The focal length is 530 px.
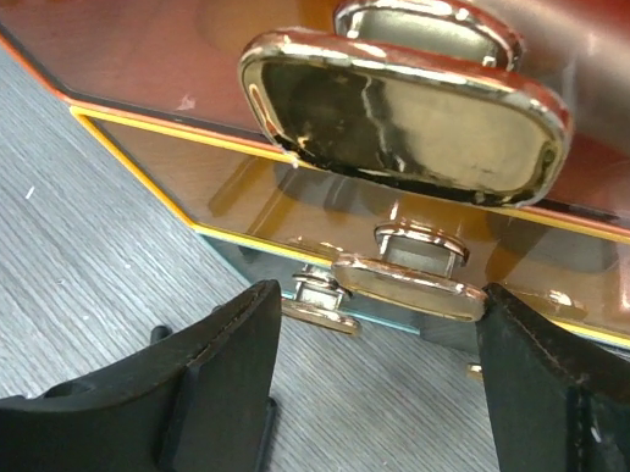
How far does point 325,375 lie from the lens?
0.236 meters

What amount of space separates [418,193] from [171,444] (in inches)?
1.99

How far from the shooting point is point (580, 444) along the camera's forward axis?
0.221 feet

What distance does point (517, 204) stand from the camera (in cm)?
7.3

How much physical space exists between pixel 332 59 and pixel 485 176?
0.084 feet

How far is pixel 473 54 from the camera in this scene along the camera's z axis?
0.061 m

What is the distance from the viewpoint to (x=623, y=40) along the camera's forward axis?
60 millimetres

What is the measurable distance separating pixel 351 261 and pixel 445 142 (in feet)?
0.219

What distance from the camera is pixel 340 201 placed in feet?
0.409

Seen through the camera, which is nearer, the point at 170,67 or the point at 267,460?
the point at 170,67

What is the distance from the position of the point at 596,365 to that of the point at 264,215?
0.319ft

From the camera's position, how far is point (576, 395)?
6.9 centimetres

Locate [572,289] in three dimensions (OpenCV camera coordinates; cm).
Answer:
(6.4, 1.3, 12.4)

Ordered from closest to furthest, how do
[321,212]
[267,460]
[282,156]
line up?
[282,156] < [321,212] < [267,460]

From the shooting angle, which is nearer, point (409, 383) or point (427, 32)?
point (427, 32)

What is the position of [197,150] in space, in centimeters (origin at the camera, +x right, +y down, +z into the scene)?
(-2.6, -1.9, 12.4)

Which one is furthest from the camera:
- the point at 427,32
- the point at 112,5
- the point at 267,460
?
the point at 267,460

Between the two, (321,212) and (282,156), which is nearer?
(282,156)

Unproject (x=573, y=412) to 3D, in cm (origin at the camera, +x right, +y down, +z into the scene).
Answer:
(3.6, 2.5, 7.0)

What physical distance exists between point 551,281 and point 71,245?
241 mm

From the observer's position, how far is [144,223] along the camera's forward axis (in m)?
0.281

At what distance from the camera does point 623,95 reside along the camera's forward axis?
0.212 ft
